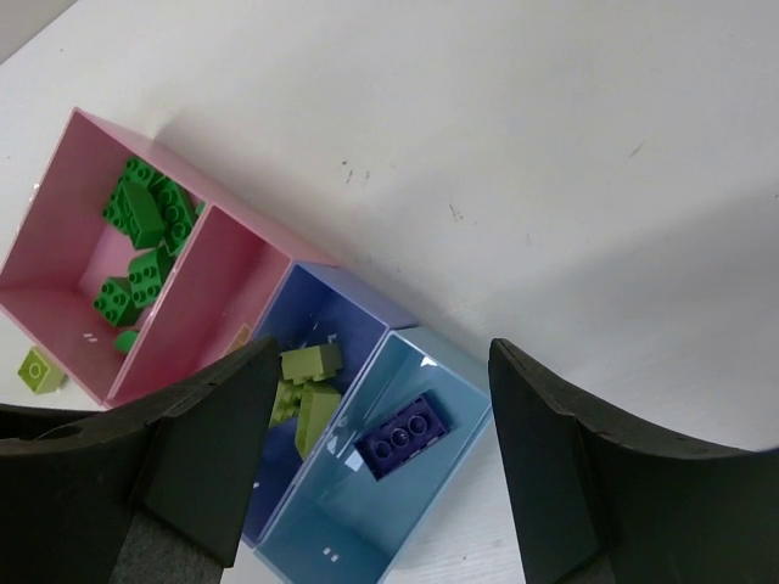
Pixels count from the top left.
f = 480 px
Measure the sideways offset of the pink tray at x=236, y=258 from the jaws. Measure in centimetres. 12 cm to the left.
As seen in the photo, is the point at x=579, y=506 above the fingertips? No.
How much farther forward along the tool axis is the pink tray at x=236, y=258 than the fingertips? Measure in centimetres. 17 cm.
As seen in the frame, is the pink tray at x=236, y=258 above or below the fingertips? Above.
